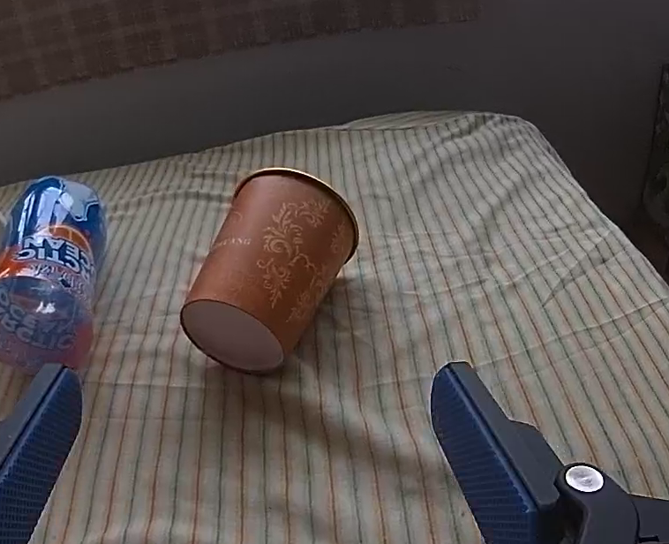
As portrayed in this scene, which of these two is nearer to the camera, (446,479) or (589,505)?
(589,505)

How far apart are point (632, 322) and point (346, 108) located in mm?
387

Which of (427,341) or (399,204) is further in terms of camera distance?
(399,204)

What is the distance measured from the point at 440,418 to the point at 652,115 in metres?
0.712

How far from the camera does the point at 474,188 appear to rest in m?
0.359

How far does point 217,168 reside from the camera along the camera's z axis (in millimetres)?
422

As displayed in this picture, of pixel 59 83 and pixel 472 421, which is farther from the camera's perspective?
pixel 59 83

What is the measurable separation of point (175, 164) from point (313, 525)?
33.1cm

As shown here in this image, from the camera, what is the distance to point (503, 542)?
3.12 inches

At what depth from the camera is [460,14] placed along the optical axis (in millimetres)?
508

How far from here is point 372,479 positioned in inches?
8.00

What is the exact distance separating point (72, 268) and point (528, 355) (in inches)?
8.86

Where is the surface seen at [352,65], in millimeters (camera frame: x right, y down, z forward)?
(22, -209, 529)

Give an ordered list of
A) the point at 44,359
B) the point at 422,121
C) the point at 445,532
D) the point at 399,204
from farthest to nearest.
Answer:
1. the point at 422,121
2. the point at 399,204
3. the point at 44,359
4. the point at 445,532

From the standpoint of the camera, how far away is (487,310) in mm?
270

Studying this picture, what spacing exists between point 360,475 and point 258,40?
43.3 centimetres

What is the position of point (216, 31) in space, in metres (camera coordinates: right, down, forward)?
(-0.111, -0.235, 0.485)

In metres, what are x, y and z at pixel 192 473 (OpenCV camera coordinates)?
(-0.056, 0.084, 0.208)

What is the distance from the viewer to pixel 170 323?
282 mm

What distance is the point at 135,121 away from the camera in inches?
20.48

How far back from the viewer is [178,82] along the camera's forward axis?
0.507 metres

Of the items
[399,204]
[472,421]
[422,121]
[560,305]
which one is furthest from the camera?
[422,121]

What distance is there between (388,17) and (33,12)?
36.1cm
